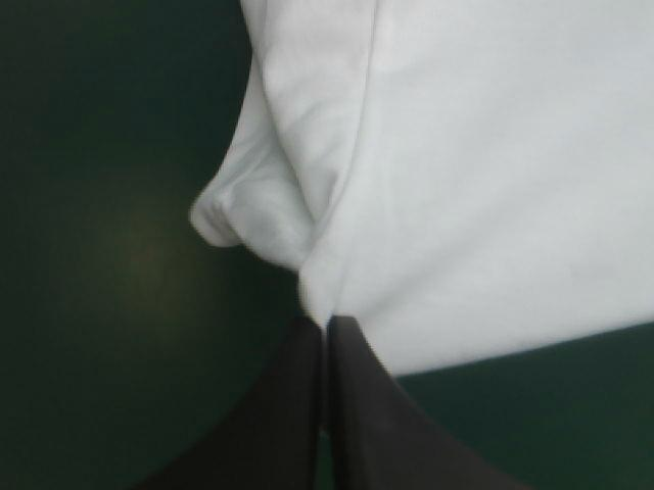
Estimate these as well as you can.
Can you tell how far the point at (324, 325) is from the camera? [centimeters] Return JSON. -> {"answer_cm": 11.1}
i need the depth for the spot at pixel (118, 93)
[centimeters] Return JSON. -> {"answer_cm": 21.0}
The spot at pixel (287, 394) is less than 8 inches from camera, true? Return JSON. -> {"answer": true}
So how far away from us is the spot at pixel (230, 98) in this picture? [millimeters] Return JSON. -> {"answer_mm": 208}
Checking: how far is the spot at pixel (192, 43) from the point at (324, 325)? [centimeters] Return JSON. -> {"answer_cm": 14.7}
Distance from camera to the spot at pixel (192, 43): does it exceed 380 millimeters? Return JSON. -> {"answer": false}
